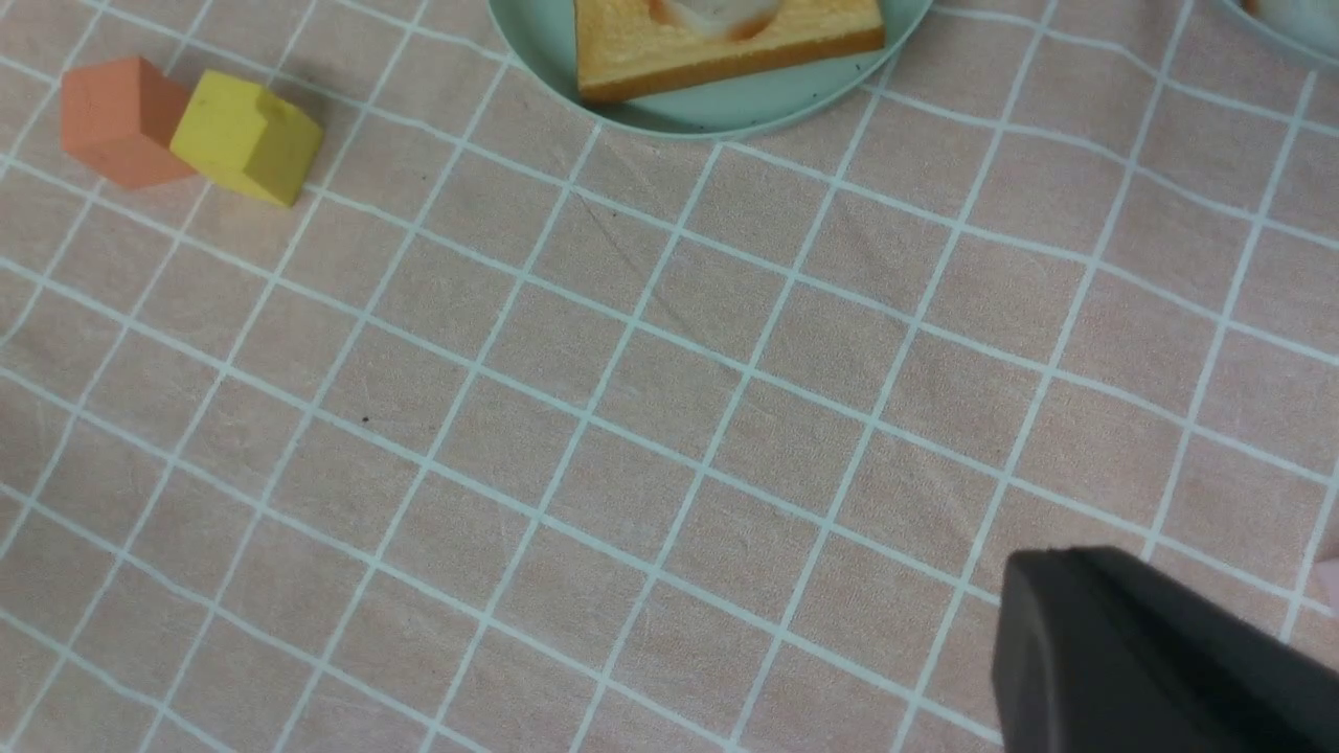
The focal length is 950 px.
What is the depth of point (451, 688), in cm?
33.4
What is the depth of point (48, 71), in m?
0.429
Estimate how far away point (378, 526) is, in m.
0.352
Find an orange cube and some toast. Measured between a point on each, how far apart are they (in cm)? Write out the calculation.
Orange cube: pixel (122, 106), depth ~ 37.0 cm
Toast: pixel (649, 53), depth ~ 36.0 cm
Offset in the image plane ~ 20.6 cm
Depth offset = 37.0 - 36.0 = 1.0 cm
Distance = sqrt(offset in the image plane**2 + depth offset**2) = sqrt(20.6**2 + 1.0**2) = 20.6 cm
